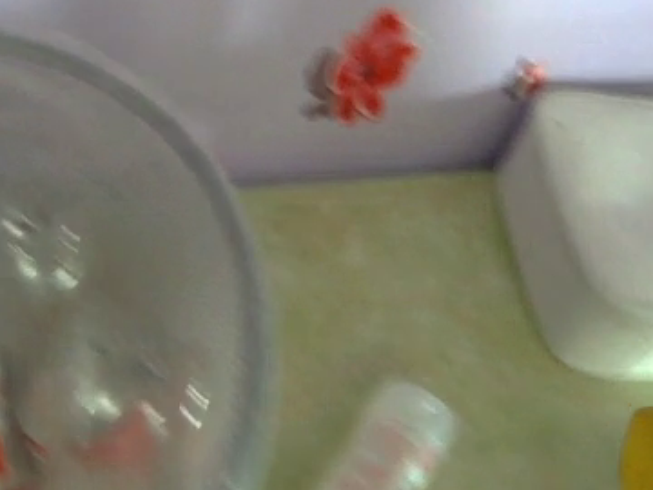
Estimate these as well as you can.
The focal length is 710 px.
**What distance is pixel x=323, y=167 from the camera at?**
652 millimeters

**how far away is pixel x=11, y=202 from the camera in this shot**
308 millimeters

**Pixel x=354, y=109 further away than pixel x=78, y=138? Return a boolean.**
True

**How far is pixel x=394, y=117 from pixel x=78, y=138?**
381 millimeters

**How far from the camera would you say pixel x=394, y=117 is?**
621 millimeters

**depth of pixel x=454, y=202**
656 millimeters

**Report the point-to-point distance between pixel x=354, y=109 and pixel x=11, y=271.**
356 millimeters

